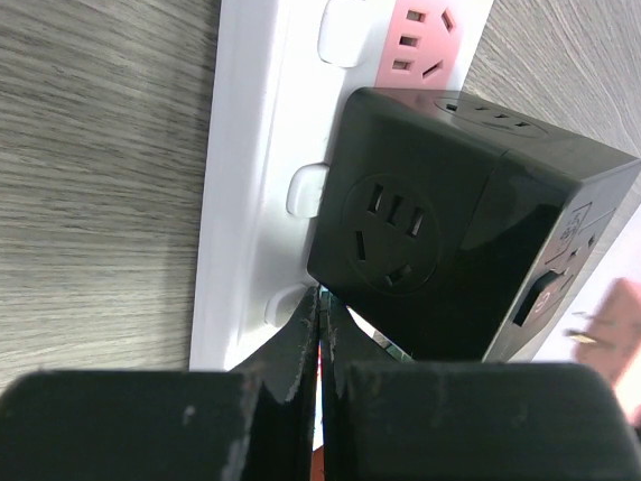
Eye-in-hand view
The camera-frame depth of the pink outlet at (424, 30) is 12 centimetres.
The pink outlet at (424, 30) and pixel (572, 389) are 11 centimetres apart.
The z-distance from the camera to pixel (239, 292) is 13 centimetres.
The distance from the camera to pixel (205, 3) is 11 centimetres.
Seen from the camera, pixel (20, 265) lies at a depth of 11 centimetres.
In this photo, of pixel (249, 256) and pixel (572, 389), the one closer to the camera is pixel (572, 389).
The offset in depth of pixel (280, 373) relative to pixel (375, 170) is -4 centimetres.
